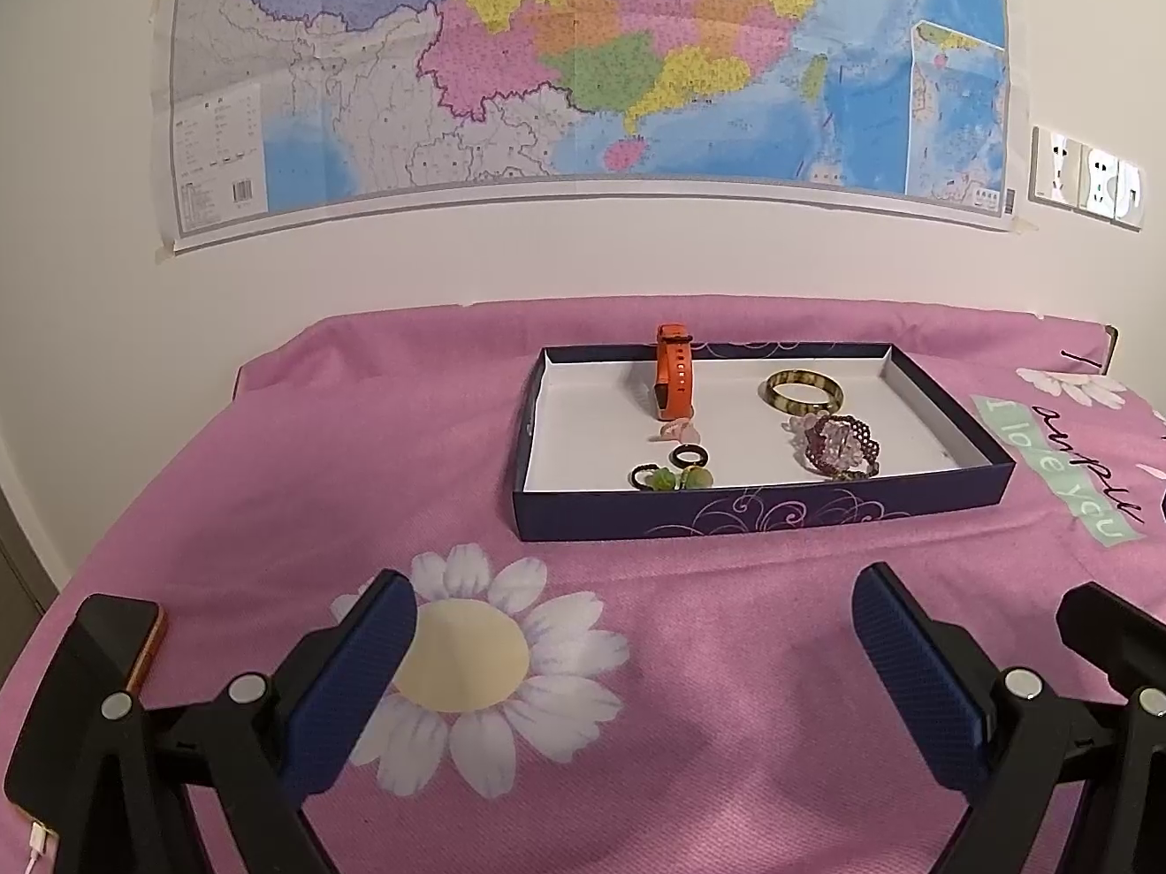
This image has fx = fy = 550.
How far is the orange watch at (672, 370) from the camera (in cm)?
36.9
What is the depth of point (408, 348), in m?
0.475
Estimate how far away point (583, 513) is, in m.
0.265
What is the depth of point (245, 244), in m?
0.438
